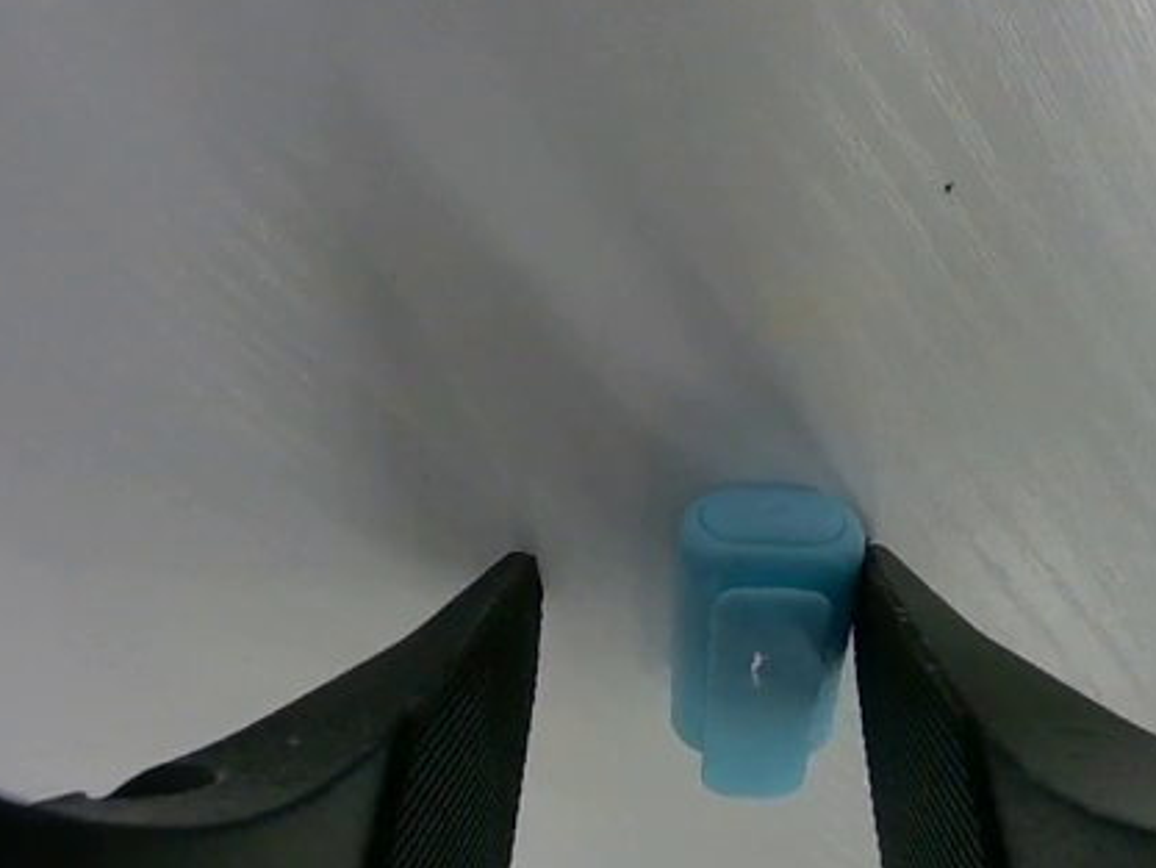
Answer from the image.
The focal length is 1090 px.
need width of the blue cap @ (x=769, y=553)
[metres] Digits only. 0.021
